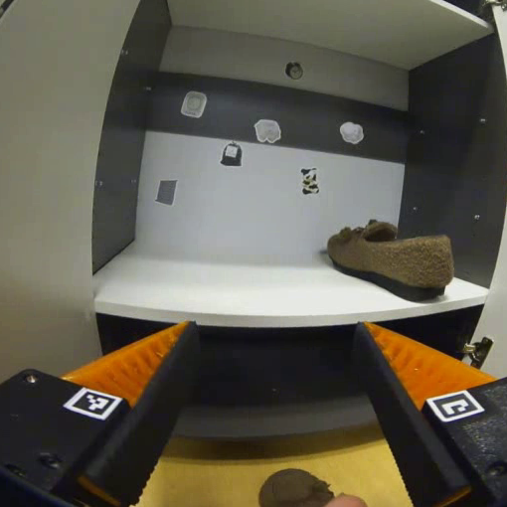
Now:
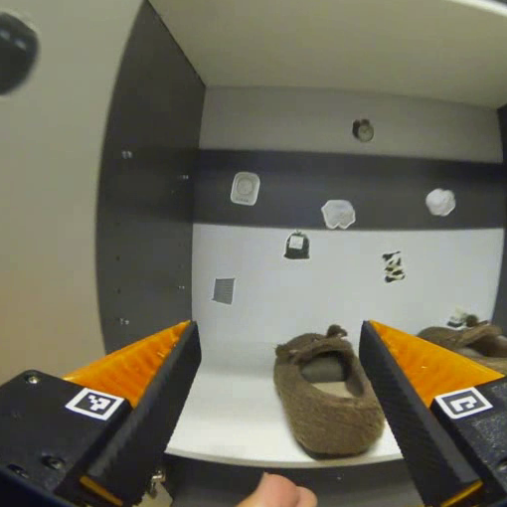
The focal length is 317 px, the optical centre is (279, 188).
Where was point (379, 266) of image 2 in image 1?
[298, 179]
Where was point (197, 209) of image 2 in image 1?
[151, 118]
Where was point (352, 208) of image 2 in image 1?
[279, 127]
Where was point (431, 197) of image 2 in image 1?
[344, 127]
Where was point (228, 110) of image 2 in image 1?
[186, 44]
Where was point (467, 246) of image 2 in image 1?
[373, 172]
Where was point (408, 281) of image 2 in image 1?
[321, 195]
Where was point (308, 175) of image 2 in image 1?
[246, 100]
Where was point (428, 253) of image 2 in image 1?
[340, 174]
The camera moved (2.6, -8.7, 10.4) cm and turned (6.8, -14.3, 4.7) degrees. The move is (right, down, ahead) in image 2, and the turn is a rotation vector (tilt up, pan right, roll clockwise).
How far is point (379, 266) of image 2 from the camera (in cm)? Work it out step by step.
Same point in image 1: (298, 179)
Lens distortion: too large to triangulate
Estimated depth: about 41.8 cm
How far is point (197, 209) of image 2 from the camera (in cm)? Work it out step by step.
Same point in image 1: (151, 118)
Lens distortion: too large to triangulate
Estimated depth: about 43.2 cm
